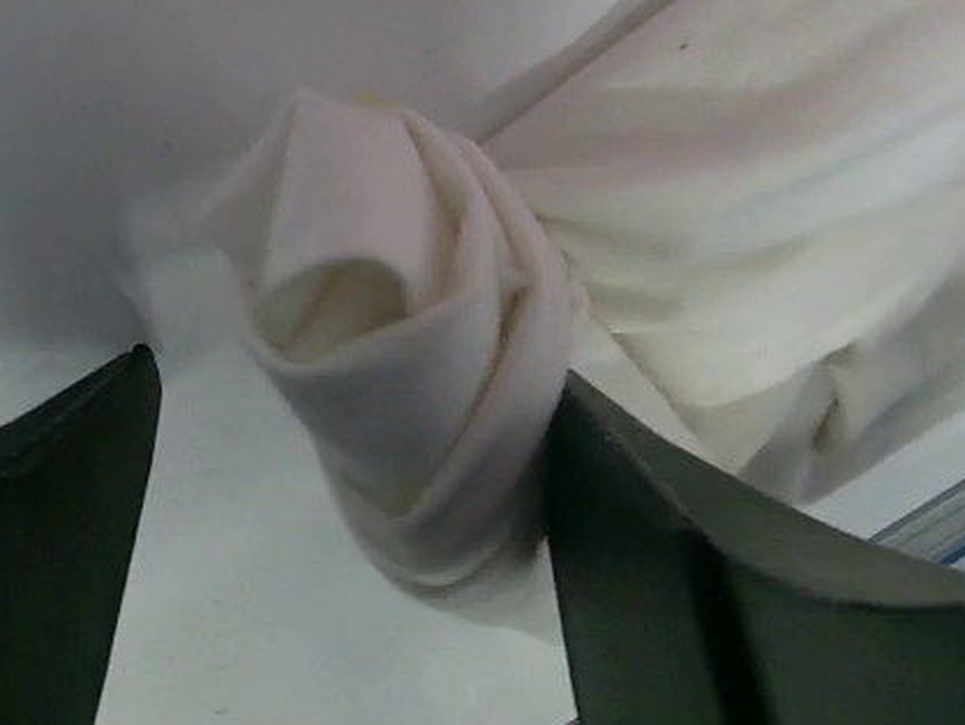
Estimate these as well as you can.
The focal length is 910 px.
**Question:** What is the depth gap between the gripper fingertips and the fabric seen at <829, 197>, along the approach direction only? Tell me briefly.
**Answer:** Roughly 0.03 metres.

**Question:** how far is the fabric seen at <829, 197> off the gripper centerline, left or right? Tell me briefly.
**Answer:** Around 0.08 metres to the right.

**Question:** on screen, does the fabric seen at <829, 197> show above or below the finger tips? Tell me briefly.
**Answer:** In the picture, the fabric seen at <829, 197> is above the finger tips.

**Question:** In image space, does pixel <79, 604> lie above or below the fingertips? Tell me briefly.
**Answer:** In the picture, pixel <79, 604> is below the fingertips.

